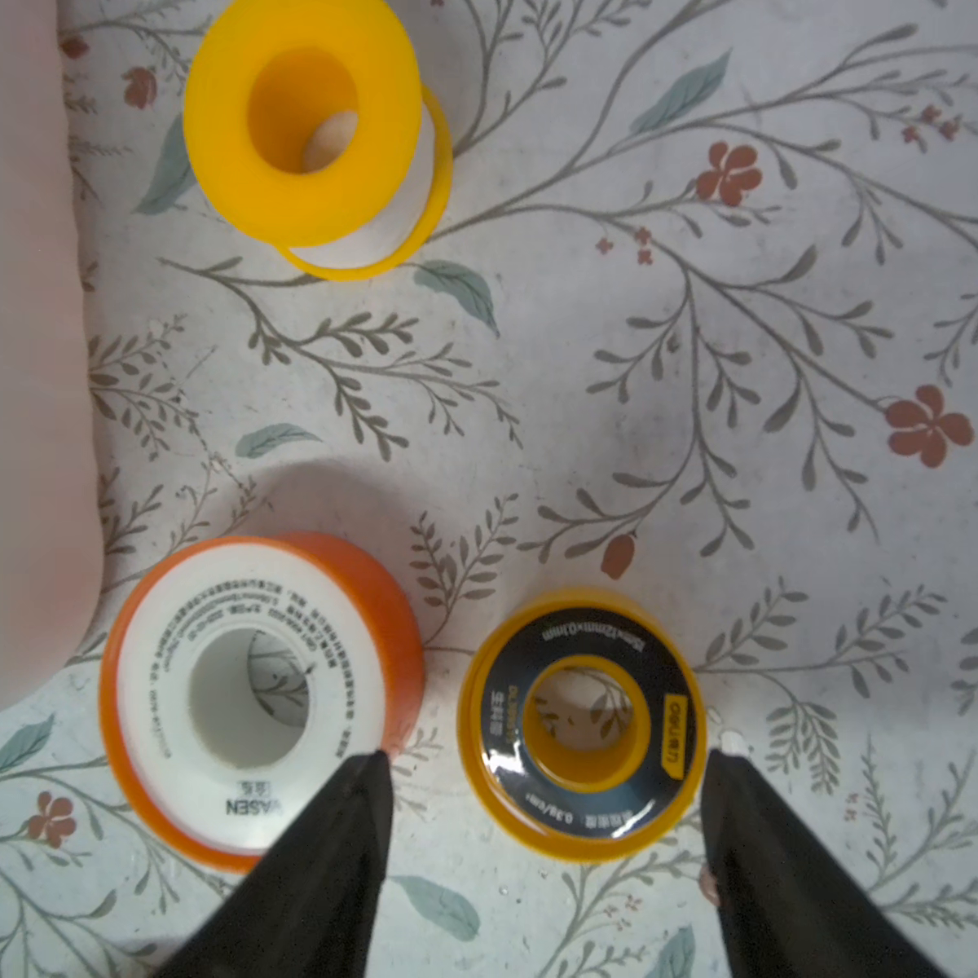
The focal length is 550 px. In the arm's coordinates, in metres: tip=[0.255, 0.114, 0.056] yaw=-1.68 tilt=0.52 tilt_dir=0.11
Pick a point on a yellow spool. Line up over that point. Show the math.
Yellow spool: at (548, 789)
Where the gripper would land: (570, 694)
Gap right in the picture ~ -0.004 m
Gap up in the picture ~ -0.016 m
Picture right, in the arm's axes = (cos(yaw), sin(yaw)) = (cos(-1.68), sin(-1.68)) = (-0.109, -0.994)
Picture up, in the arm's axes = (-sin(yaw), cos(yaw)) = (0.994, -0.109)
Move = gap right * picture right + gap up * picture up = -0.004 * (-0.109, -0.994) + (-0.016) * (0.994, -0.109) = (-0.015, 0.006) m
Goal = tip + move = (0.255, 0.114) + (-0.015, 0.006) = (0.240, 0.120) m
Distance to move = sqrt((-0.015)**2 + 0.006**2) = 0.016 m
Already lined up (within 0.02 m)? 0.016 < 0.02, so yes
